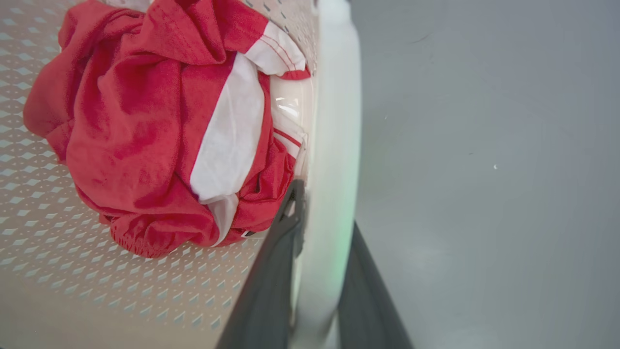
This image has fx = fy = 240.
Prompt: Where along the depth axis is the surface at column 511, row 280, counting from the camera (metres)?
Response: 0.26 metres

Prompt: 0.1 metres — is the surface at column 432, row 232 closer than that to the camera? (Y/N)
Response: N

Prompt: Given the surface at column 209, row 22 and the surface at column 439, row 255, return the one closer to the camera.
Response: the surface at column 209, row 22

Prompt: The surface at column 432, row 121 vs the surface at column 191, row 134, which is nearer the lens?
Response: the surface at column 191, row 134

